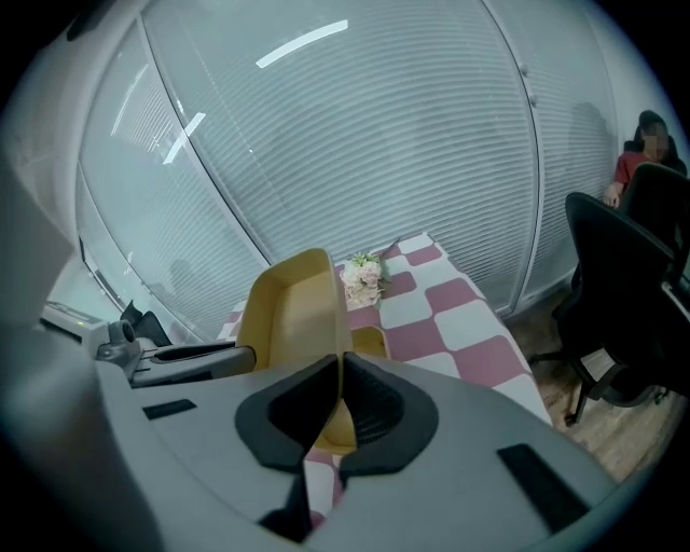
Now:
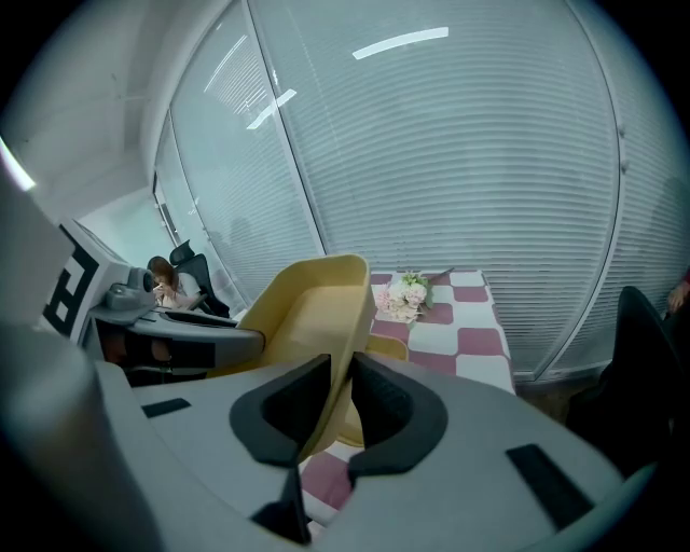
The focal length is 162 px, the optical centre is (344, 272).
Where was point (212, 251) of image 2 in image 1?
[159, 305]
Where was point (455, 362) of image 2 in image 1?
[435, 323]
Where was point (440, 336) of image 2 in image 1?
[410, 305]
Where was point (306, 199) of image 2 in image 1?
[237, 222]
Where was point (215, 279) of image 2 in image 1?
[172, 334]
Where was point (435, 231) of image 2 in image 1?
[371, 213]
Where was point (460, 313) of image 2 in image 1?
[421, 275]
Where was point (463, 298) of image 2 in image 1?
[417, 261]
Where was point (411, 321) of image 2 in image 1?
[376, 301]
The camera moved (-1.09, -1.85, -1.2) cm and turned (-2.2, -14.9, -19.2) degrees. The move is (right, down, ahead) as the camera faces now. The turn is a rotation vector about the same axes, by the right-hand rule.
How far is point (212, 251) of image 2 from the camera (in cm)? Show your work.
Same point in image 1: (159, 305)
Lens distortion: too large to triangulate
Depth ≈ 114.7 cm
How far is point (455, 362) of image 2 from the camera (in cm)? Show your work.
Same point in image 1: (435, 323)
Lens distortion: too large to triangulate
Depth ≈ 21.9 cm
